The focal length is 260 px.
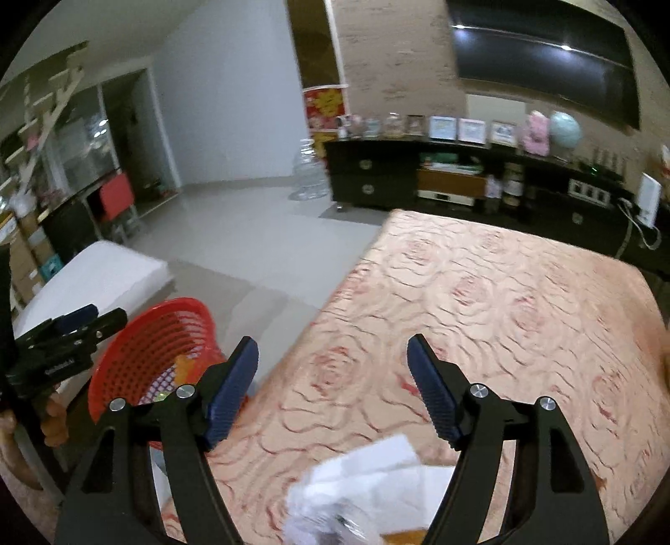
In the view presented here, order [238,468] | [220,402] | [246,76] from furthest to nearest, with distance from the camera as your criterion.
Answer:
[246,76], [238,468], [220,402]

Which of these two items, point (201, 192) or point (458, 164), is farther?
point (201, 192)

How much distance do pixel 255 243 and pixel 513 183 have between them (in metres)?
1.44

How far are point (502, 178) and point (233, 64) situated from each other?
7.581 feet

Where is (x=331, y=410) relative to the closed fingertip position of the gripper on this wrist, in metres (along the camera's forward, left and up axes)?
(0.100, 0.002, -0.094)

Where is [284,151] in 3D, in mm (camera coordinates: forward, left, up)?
(1985, 409, 1055)

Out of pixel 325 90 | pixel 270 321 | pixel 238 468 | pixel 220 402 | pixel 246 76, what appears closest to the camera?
pixel 220 402

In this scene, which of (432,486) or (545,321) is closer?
(432,486)

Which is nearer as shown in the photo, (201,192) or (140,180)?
(201,192)

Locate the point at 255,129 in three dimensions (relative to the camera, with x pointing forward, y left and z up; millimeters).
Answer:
(1967, 684, 1299)

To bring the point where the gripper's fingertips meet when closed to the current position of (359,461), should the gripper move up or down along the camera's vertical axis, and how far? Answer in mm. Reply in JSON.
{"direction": "down", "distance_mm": 121}

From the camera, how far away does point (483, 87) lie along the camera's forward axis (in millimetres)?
983

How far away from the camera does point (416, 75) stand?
1.14 m

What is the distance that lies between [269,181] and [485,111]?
1882mm

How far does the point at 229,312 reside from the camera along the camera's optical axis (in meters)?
0.97

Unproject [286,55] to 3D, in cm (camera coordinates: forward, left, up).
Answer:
(139.1, 34.7, 165.2)

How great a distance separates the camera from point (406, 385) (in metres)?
0.24

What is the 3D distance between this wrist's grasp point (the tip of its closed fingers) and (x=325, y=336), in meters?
0.18

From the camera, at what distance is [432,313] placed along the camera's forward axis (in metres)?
0.31

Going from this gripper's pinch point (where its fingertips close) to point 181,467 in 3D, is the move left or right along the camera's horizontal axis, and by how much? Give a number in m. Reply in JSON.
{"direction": "left", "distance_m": 0.038}

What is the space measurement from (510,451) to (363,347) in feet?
0.66

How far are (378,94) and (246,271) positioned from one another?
53.00 inches

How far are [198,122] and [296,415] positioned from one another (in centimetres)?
307.2

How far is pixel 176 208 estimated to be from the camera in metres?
2.46

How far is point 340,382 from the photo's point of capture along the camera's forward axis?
0.827 ft

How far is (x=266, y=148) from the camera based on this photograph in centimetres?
205.2

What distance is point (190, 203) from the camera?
95.48 inches
